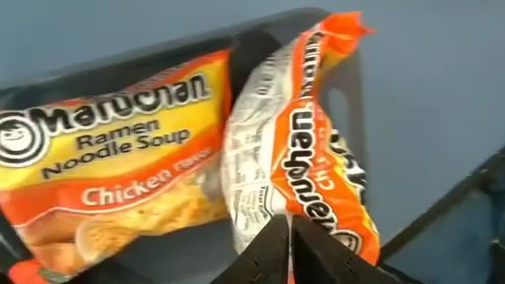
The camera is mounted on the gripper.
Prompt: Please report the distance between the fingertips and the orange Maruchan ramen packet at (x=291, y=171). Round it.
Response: roughly 2 centimetres

